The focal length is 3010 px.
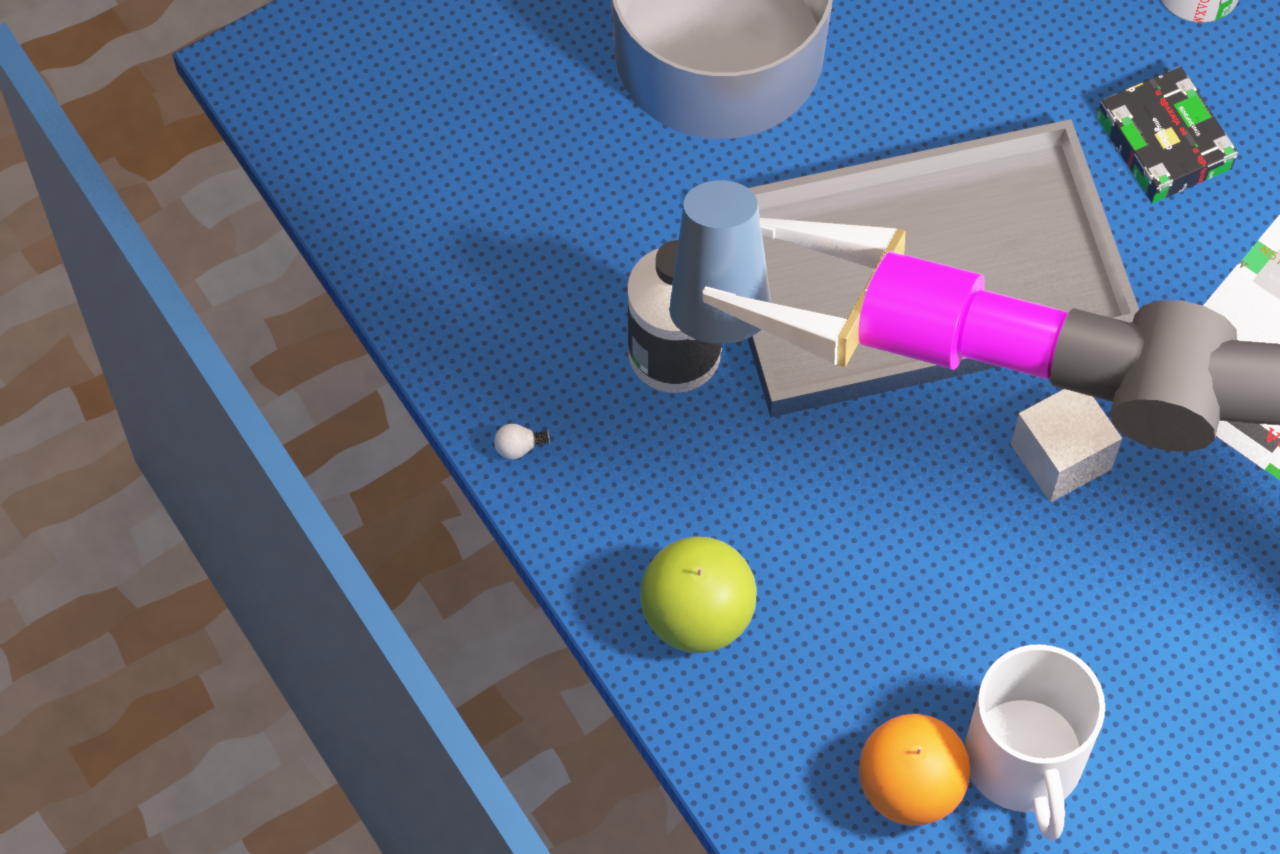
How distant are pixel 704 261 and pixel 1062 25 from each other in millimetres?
619

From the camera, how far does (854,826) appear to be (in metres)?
2.09

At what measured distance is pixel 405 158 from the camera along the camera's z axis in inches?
91.49

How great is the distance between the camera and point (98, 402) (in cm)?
293.2

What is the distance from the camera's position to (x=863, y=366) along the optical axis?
2244 mm

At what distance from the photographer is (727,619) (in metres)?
2.10

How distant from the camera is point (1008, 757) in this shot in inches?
79.37

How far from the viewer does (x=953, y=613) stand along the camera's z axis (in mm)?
2163

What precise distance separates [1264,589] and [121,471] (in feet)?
3.94

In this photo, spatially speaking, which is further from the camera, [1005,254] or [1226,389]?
[1005,254]

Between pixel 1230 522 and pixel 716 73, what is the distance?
50.3 cm

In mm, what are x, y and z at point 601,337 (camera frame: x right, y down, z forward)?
(-29, -67, 2258)

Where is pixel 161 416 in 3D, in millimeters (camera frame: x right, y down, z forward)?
(-394, -9, 2482)

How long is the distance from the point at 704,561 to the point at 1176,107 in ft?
1.78

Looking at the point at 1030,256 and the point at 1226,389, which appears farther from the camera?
the point at 1030,256

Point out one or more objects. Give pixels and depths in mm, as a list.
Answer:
- bulb [518, 440]: 2194 mm
- cup [718, 260]: 1872 mm

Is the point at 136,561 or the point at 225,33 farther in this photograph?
the point at 136,561

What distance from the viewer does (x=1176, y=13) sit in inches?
93.41
